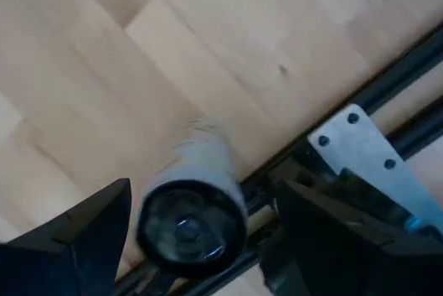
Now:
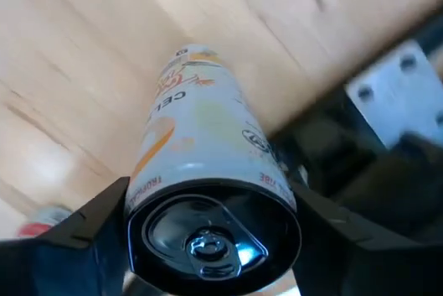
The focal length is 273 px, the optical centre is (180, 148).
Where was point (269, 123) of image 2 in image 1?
[250, 165]
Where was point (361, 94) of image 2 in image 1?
[320, 141]
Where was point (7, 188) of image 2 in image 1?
[22, 219]
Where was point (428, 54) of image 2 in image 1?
[368, 113]
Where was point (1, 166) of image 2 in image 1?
[21, 198]
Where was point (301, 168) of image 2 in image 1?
[274, 201]
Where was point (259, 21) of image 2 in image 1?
[238, 85]
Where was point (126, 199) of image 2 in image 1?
on the gripper
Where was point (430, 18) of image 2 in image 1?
[366, 86]
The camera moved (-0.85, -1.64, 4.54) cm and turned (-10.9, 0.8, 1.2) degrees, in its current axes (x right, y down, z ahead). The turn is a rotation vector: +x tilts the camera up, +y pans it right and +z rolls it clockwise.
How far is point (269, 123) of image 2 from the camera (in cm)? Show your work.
Same point in image 1: (250, 165)
Lens distortion: small
With the camera's turn undone = (250, 165) rotated by (10.9, -0.8, -1.2) degrees = (246, 111)
Parallax in x = 246 − 269 = -23 px
Pixels from centre = 246 − 180 = 66 px
Depth = (focal length × move right − pixels from centre × move ahead) ÷ parallax = (273 × (-0.85) − 66 × 4.54) ÷ (-23) = (-232.05 − 299.64) ÷ (-23) = -531.69 ÷ (-23) = 23.1 cm
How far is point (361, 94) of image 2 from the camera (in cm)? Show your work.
Same point in image 1: (320, 141)
Lens distortion: small
With the camera's turn undone = (320, 141) rotated by (10.9, -0.8, -1.2) degrees = (318, 85)
Parallax in x = 318 − 361 = -43 px
Pixels from centre = 318 − 180 = 138 px
Depth = (focal length × move right − pixels from centre × move ahead) ÷ parallax = (273 × (-0.85) − 138 × 4.54) ÷ (-43) = (-232.05 − 626.52) ÷ (-43) = -858.57 ÷ (-43) = 20.0 cm
